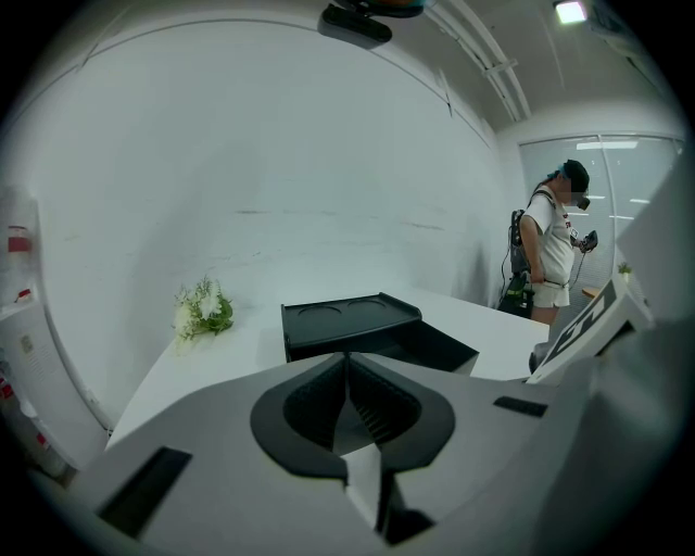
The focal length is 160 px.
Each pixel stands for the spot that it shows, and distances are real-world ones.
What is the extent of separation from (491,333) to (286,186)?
72.2 centimetres

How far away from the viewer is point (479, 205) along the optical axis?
1122 millimetres

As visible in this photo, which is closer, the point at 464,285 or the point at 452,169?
the point at 452,169

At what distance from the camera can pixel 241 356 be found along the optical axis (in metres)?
0.262

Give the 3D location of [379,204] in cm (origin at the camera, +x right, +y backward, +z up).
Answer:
(13.6, -64.6, 29.6)

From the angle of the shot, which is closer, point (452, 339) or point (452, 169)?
point (452, 339)

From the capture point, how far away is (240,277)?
0.458m

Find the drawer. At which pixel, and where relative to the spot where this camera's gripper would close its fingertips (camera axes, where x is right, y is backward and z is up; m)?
(434, 349), offset (0.143, -0.138, -0.073)

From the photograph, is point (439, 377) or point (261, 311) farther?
point (261, 311)

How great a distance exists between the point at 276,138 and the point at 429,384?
677 mm

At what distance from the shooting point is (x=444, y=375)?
7.1 centimetres

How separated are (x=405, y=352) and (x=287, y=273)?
1.379 ft

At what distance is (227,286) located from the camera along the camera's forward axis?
442 millimetres

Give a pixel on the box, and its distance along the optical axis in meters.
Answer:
[349,320], 0.277 meters

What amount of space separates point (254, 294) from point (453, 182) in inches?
50.10

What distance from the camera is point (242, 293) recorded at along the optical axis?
46.8 cm

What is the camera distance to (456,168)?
0.896m

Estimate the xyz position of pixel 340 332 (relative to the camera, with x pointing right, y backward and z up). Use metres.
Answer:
(-0.010, -0.235, -0.085)

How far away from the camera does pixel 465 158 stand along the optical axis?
949 millimetres
